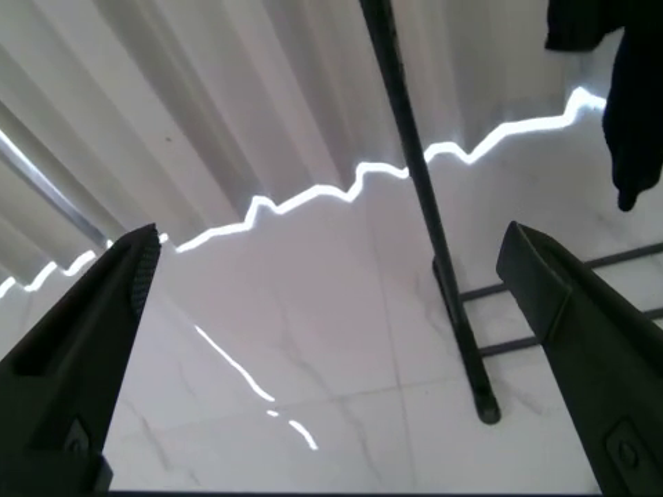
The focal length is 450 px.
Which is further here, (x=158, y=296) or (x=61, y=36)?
(x=158, y=296)

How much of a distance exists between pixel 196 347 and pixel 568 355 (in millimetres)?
1063

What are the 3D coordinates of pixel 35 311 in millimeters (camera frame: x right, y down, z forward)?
(-994, 211, 1415)

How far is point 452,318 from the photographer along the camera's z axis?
92.5 cm

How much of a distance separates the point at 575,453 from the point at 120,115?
1208mm

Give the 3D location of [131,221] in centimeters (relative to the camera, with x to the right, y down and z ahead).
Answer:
(-63.0, -8.5, 136.3)

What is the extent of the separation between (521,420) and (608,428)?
762 mm

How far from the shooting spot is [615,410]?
0.484ft

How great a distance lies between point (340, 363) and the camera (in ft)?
3.233

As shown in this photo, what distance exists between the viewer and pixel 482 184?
1.175 metres

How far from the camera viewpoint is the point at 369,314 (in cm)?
104.7

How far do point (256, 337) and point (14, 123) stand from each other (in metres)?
0.841

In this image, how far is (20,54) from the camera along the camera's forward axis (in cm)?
96.0

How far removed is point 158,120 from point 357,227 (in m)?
0.588

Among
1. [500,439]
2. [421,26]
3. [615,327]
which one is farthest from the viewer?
[421,26]

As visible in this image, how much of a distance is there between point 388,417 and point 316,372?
185 millimetres

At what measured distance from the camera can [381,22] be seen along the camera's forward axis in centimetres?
49.2

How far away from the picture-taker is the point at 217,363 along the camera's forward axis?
1.073 metres

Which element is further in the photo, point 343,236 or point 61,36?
point 343,236

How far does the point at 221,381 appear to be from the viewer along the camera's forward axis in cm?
103.5

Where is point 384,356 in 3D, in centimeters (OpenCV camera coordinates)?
(10.9, 23.1, 96.7)

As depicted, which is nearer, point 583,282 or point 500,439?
point 583,282

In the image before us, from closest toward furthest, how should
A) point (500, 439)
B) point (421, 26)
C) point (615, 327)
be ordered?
point (615, 327) < point (500, 439) < point (421, 26)
